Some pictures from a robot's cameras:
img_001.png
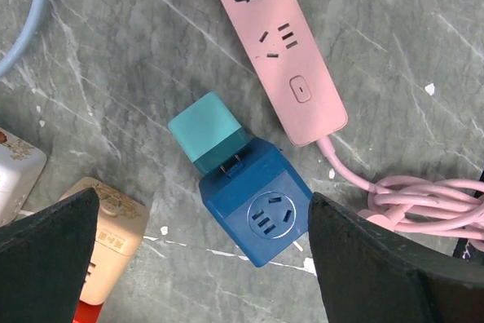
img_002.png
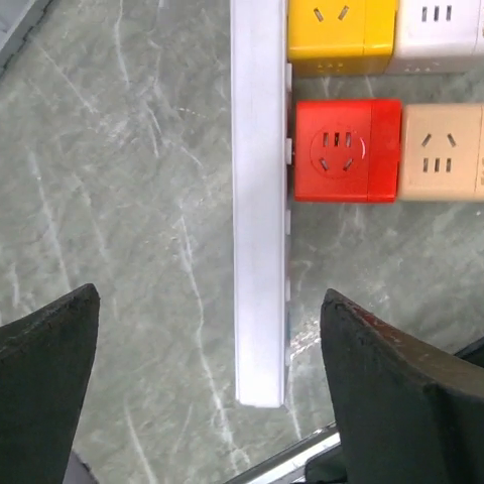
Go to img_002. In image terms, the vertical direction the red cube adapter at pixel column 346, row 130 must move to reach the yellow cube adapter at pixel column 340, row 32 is up.
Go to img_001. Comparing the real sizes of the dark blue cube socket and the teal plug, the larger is the dark blue cube socket.
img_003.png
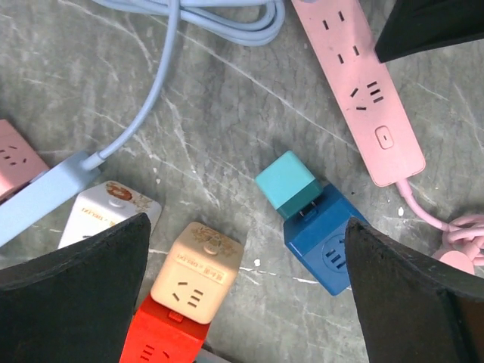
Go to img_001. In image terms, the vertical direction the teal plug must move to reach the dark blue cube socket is down.
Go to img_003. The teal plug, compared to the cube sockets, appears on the right side in the image.
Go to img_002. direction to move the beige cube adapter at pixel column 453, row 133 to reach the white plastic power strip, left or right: left
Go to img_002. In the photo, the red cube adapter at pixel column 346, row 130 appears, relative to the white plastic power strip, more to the right.
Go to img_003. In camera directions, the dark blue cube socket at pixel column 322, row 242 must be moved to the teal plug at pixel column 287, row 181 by 26 mm left, 45 mm up and 21 mm forward.
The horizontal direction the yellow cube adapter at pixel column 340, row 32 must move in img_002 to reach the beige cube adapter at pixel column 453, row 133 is right.
